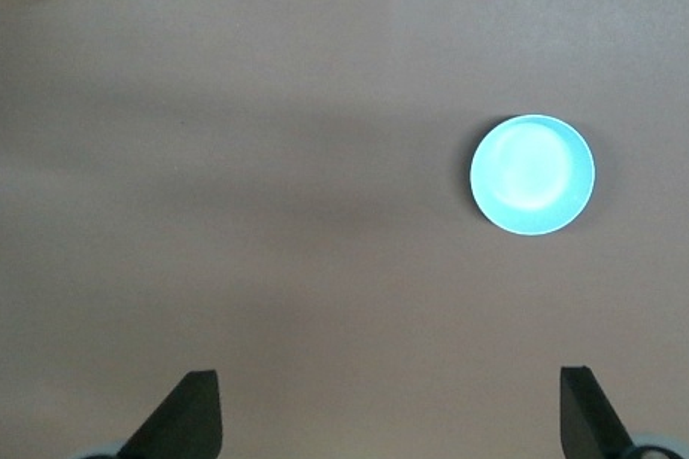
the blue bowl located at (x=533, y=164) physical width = 12.1 cm
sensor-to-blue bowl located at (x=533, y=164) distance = 58.6 cm
